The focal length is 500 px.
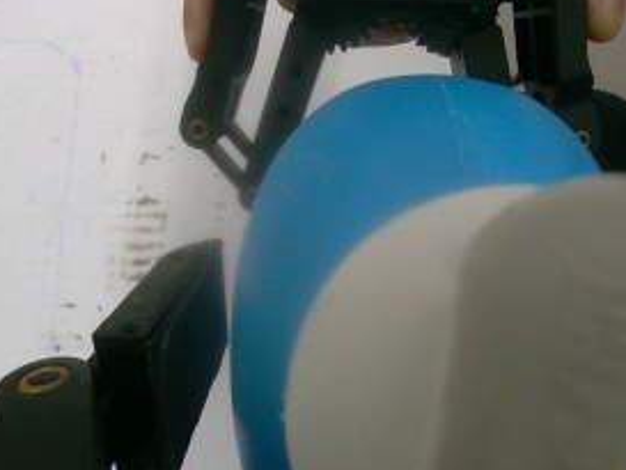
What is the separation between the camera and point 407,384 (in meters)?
0.059

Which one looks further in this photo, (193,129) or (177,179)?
(177,179)

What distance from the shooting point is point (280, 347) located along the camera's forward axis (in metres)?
0.072

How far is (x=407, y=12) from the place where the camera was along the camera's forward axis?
123mm

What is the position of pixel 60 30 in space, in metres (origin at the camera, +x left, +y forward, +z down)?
(0.195, 0.389, -0.158)

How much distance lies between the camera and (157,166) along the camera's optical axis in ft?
1.239

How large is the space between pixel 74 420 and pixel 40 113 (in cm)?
37.9

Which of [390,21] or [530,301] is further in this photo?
[390,21]

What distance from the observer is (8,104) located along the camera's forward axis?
38.4 centimetres

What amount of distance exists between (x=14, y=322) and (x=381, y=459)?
386 mm

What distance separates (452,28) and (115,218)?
0.311 m

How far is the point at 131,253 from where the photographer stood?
14.66 inches

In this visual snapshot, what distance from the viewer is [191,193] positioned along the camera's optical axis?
0.375 metres

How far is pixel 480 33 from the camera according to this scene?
5.00 inches

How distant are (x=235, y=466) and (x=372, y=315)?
33.8cm

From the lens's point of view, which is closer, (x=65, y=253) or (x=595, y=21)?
(x=595, y=21)

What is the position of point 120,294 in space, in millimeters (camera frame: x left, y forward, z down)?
(142, 369, 44)

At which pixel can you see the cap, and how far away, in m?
(540, 351), 0.057 m
